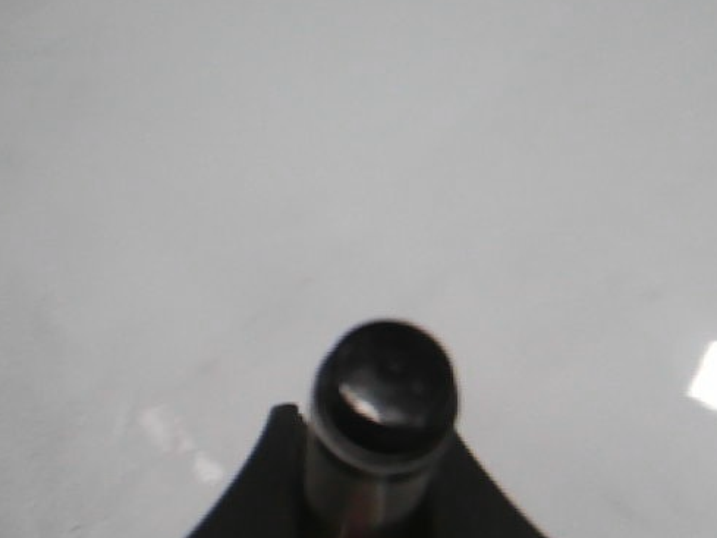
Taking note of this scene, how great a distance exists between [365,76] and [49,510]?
10.55 inches

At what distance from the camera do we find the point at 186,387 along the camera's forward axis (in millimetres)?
337

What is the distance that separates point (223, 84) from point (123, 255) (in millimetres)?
121

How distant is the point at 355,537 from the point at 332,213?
0.28 meters

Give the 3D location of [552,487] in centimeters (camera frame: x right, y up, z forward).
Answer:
(6.9, -7.8, 26.1)

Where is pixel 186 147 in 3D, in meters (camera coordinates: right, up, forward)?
(-0.101, 0.071, 0.419)

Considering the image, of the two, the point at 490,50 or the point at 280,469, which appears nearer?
the point at 280,469

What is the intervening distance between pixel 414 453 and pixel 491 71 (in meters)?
0.32

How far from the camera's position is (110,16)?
51.3 cm

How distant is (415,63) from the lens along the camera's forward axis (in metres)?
0.38

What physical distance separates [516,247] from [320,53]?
0.18 meters

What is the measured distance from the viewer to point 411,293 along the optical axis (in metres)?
0.32

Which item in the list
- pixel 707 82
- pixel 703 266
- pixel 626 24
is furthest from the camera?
pixel 626 24

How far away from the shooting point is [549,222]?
0.31 metres

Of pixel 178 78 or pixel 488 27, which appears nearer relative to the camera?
pixel 488 27

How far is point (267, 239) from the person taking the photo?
1.192 feet

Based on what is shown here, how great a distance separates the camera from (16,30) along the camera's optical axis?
551mm

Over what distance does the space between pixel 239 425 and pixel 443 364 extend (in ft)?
0.85

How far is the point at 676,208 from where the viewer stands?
0.29m

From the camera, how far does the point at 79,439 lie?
34.5 cm

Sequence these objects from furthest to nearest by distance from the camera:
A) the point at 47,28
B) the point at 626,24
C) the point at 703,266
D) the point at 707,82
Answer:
the point at 47,28 → the point at 626,24 → the point at 707,82 → the point at 703,266

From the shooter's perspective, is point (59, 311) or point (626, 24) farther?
point (59, 311)

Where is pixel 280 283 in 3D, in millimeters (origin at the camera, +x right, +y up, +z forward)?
(-38, -7, 347)
